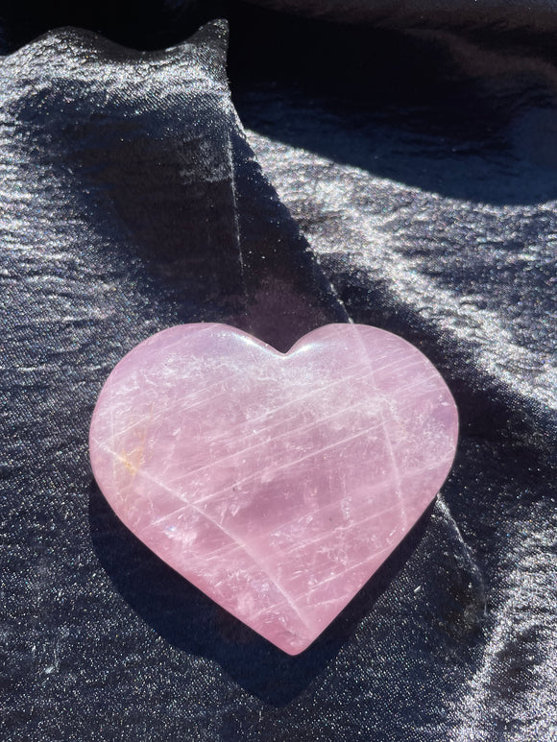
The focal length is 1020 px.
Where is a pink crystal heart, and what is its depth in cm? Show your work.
Location: (275, 463)
Endpoints: (90, 454), (448, 468)
Span in the image = √((448 − 90)² + (468 − 454)²) = 358 px
Physical span ≈ 7.5 cm
Depth = focal length × physical span ÷ span in the image = 1020 × 7.5 ÷ 358 = 21.4 cm
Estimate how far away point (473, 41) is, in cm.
27.1
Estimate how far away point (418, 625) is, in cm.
21.5
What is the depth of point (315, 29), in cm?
27.0
